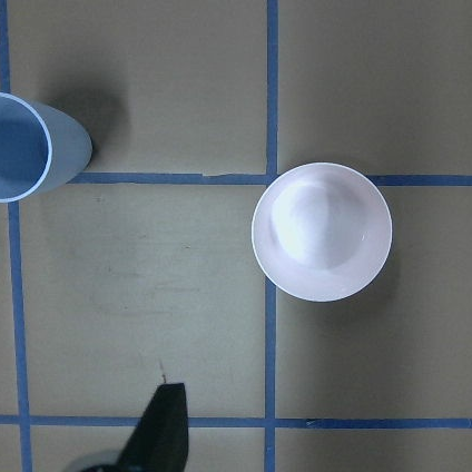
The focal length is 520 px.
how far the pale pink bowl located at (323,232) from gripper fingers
31.5 centimetres

